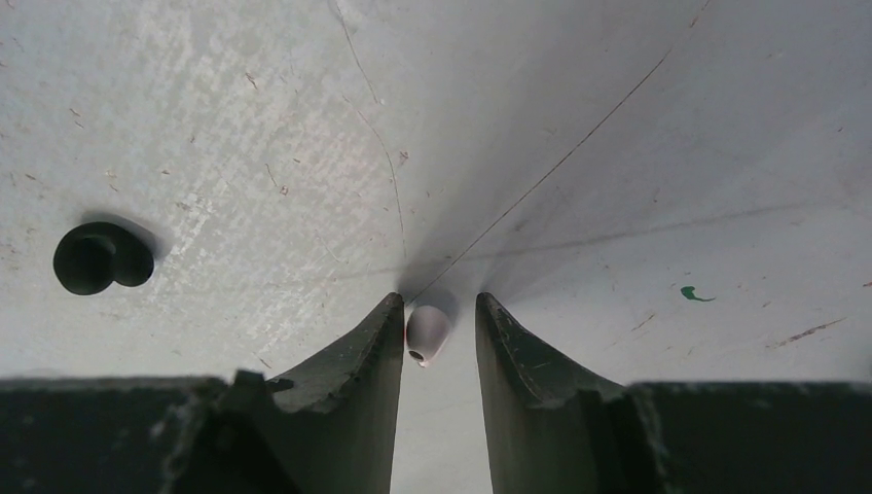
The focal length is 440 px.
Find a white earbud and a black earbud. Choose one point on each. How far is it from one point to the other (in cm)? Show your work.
White earbud: at (428, 328), depth ≈ 14.9 cm
Black earbud: at (101, 254), depth ≈ 13.9 cm
Gap in the image plane ≈ 10.7 cm
Depth gap = 14.9 - 13.9 = 1.0 cm
Straight-line distance = √(gap in the image plane² + depth gap²) = √(10.7² + 1.0²) = 10.7 cm
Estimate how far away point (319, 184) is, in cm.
12.5
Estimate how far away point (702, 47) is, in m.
0.10
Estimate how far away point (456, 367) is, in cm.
17.4
